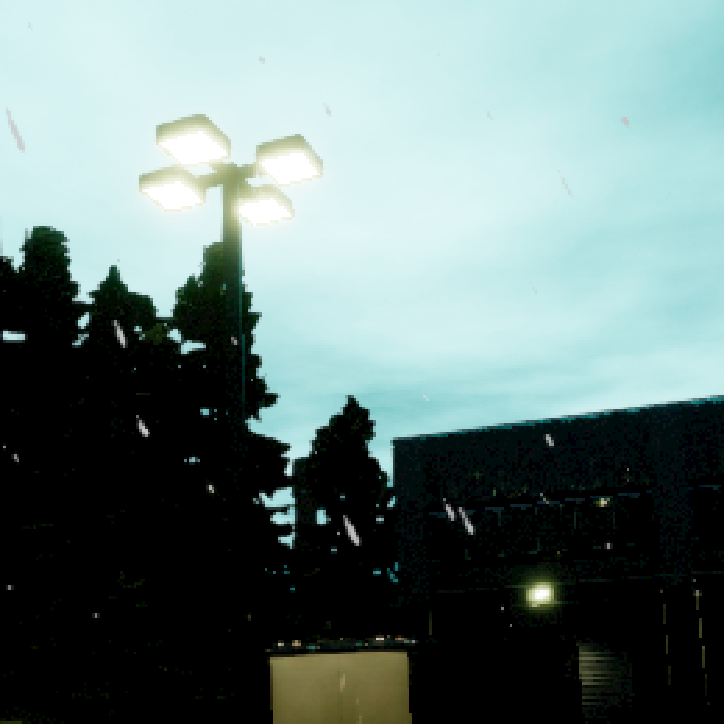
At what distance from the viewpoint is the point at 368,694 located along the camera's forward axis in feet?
38.2

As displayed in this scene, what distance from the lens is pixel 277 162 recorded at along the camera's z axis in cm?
1243

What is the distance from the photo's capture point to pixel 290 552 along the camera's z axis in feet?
74.2

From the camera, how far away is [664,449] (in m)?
25.3

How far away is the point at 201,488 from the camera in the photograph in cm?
2187

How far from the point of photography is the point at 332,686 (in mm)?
11866
